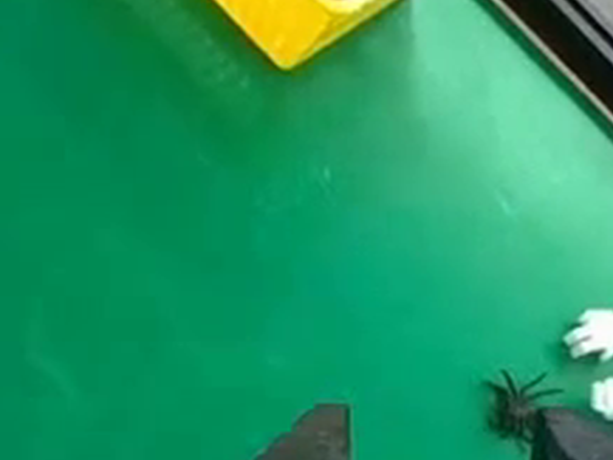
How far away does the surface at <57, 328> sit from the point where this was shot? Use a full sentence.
The camera is separated from the surface at <57, 328> by 28.7 cm.
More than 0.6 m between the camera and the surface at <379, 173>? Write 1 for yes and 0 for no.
0
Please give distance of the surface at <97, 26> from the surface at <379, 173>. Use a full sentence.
The direct distance between the surface at <97, 26> and the surface at <379, 173> works out to 11.5 cm.
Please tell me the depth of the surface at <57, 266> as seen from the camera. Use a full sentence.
The surface at <57, 266> appears at a camera distance of 29.6 cm.
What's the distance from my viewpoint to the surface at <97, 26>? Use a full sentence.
The distance between the lens and the surface at <97, 26> is 34.5 cm.
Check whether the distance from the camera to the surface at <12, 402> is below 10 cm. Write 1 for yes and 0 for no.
0
